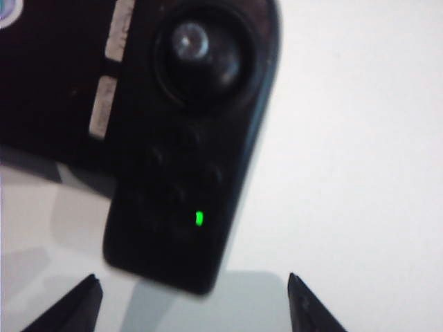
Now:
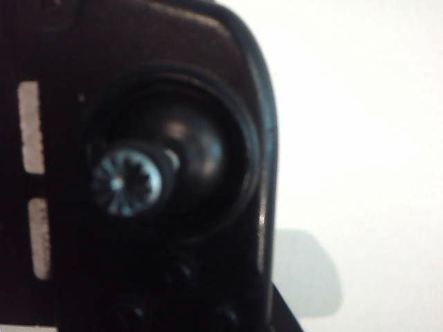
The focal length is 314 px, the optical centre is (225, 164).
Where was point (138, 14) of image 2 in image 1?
out of view
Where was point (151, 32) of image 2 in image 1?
out of view
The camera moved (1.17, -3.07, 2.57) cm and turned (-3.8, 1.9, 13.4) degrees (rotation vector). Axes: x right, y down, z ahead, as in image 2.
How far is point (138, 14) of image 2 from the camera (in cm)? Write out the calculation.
In image 1: out of view, so can't triangulate
Depth ≈ 5.6 cm
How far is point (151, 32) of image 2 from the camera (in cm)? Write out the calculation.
In image 1: out of view, so can't triangulate
Depth ≈ 5.6 cm
